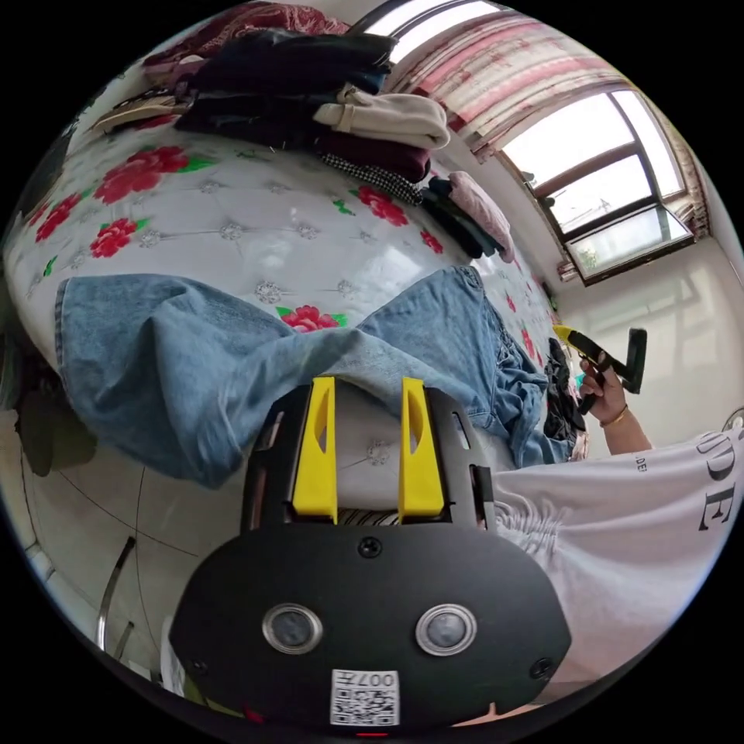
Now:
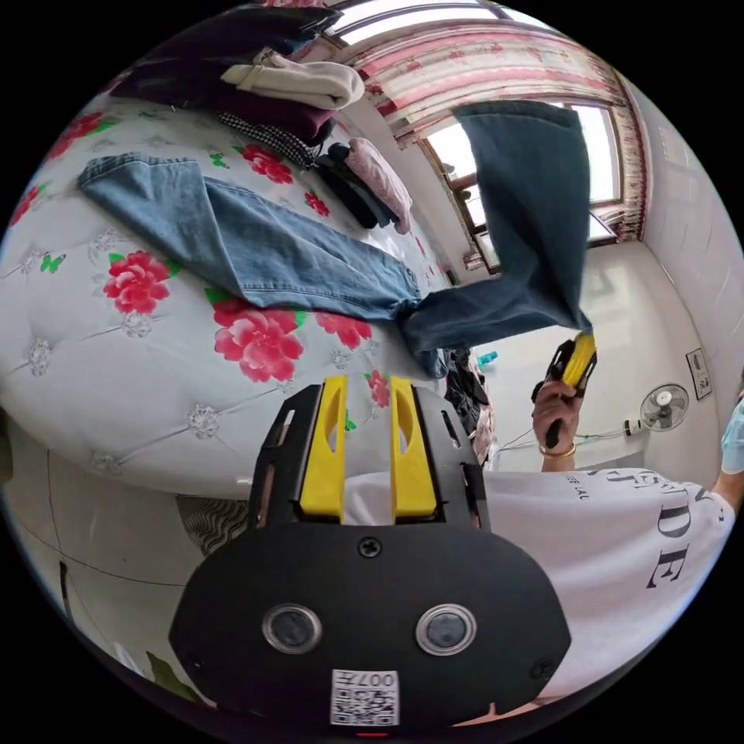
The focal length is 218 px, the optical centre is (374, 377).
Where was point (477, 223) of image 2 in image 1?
[565, 230]
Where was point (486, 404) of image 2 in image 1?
[582, 430]
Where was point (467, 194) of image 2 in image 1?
[551, 201]
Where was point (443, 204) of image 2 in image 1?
[530, 214]
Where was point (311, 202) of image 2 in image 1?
[427, 241]
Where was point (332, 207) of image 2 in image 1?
[443, 242]
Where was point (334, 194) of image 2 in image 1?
[442, 228]
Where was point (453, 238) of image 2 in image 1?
[545, 248]
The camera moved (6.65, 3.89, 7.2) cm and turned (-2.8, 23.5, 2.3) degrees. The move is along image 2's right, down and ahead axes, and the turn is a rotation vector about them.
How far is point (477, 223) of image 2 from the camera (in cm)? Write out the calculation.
Match in image 1: (565, 230)
Lens distortion: too large to triangulate
Estimated depth ≈ 178.9 cm
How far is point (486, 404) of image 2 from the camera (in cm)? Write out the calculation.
Match in image 1: (582, 430)
Lens distortion: too large to triangulate
Estimated depth ≈ 101.8 cm
